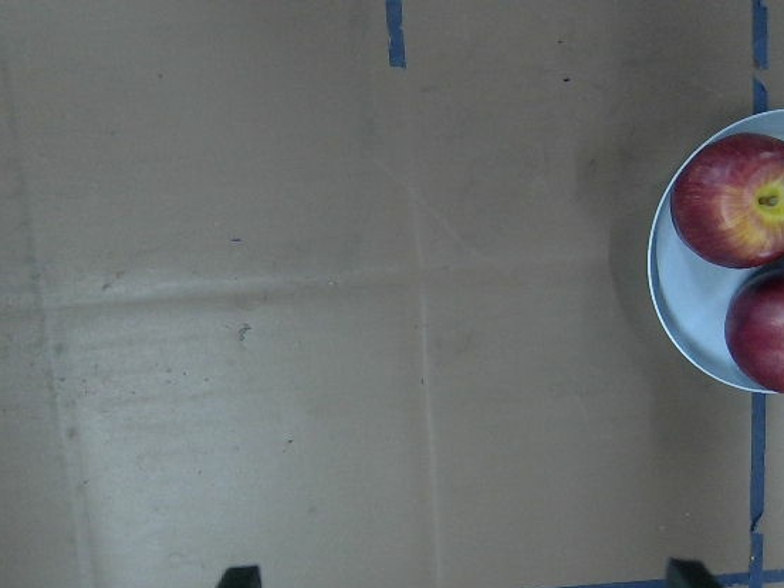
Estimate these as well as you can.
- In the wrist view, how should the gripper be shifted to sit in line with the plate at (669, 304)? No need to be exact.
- 16 cm right and 6 cm up.
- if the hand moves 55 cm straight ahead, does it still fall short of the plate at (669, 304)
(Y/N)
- N.
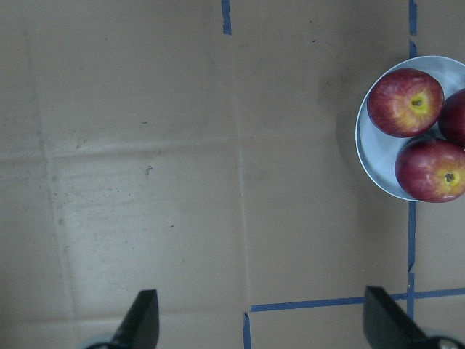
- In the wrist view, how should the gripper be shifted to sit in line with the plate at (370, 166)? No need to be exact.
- 17 cm right and 4 cm up.
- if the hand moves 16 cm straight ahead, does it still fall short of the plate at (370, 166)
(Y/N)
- Y.
